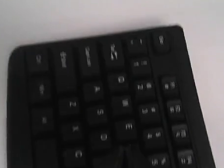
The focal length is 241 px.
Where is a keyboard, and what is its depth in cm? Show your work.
Location: (48, 123)
Edges: (7, 135), (203, 121)
Apparent span = √((203 − 7)² + (135 − 121)²) = 196 px
Real span ≈ 14.3 cm
Distance = focal length × real span / apparent span = 241 × 14.3 / 196 = 17.6 cm
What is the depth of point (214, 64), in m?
0.204
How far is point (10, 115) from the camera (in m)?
0.180
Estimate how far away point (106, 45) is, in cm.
18.6
